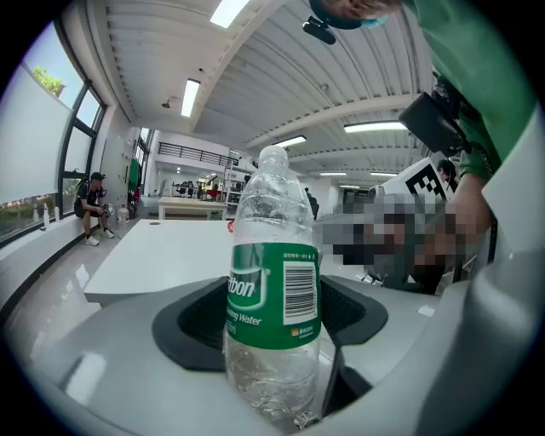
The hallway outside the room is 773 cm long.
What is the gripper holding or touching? A clear plastic bottle with a green label
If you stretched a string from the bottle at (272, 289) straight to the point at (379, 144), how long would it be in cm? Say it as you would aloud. four hundred eighteen centimetres
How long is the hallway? 773 cm
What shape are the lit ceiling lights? Long, thin rectangles
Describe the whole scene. A fisheye view shows a bright, open workshop-like room with white tables and a ribbed ceiling. A clear bottle stands close to the camera, with a person in green at the right. Another person in dark clothes sits by the windows on the left.
